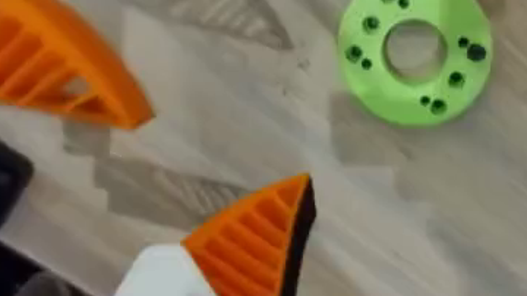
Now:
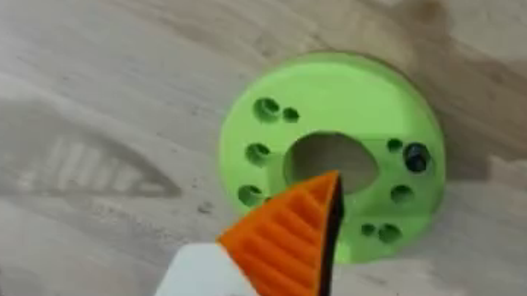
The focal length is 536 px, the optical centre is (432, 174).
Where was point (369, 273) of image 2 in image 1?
[406, 145]
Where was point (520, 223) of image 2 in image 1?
[521, 131]
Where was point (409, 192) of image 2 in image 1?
[461, 80]
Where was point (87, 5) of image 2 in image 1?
out of view
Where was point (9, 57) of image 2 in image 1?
out of view
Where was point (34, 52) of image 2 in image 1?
out of view
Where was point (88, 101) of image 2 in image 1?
out of view
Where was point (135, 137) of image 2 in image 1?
out of view
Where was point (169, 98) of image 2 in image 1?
out of view
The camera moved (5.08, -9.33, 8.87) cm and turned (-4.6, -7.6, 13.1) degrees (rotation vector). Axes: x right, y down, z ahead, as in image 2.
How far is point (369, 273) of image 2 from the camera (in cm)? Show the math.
Match in image 1: (406, 145)
Lens distortion: small
Without the rotation = (406, 145) rotated by (4.6, 7.6, -13.1) degrees = (466, 100)
Shift in y = 100 - 273 = -173 px
Pixels from centre = 100 - 174 = -74 px
Depth = (focal length · move down - pixels from centre · move ahead) / shift = (536 · (-9.33) - (-74) · 8.87) / (-173) = (-5000.88 - (-656.38)) / (-173) = -4344.5 / (-173) = 25.1 cm
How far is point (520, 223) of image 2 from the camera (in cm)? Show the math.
Match in image 1: (521, 131)
Lens distortion: small
Without the rotation = (521, 131) rotated by (4.6, 7.6, -13.1) degrees = (579, 57)
Shift in y = 57 - 223 = -166 px
Pixels from centre = 57 - 174 = -117 px
Depth = (focal length · move down - pixels from centre · move ahead) / shift = (536 · (-9.33) - (-117) · 8.87) / (-166) = (-5000.88 - (-1037.79)) / (-166) = -3963.09 / (-166) = 23.9 cm
